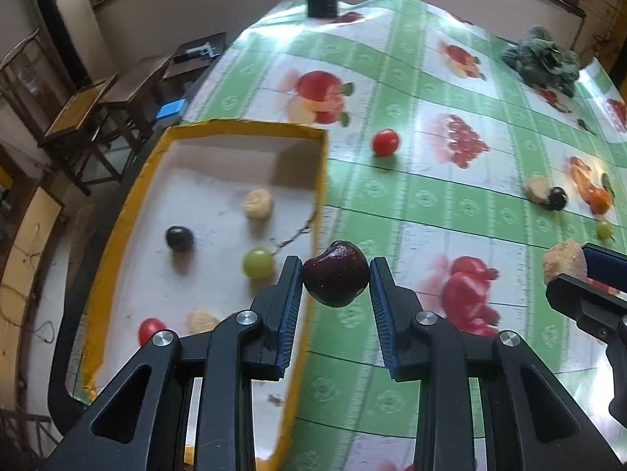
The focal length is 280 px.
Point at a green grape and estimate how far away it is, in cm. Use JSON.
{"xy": [258, 262], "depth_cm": 21.5}
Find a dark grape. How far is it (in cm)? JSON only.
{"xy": [179, 238], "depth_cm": 22.3}
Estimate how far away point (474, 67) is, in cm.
41.4
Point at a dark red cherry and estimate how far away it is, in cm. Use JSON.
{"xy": [336, 280], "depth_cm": 10.9}
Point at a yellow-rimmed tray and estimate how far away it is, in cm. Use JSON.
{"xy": [247, 126], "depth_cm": 26.4}
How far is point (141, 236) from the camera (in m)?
0.236
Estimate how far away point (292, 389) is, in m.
0.149
